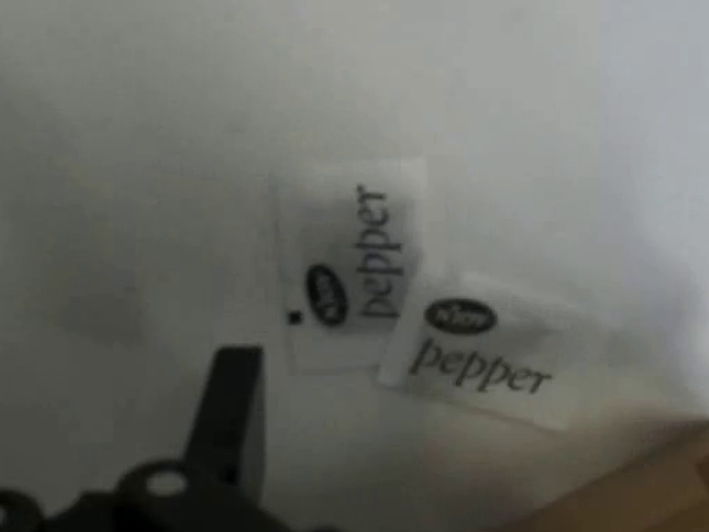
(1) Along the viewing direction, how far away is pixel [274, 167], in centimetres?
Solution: I'd estimate 17.2cm.
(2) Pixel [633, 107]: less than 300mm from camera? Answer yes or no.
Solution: Yes
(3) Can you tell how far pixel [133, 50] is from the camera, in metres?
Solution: 0.164m from the camera.
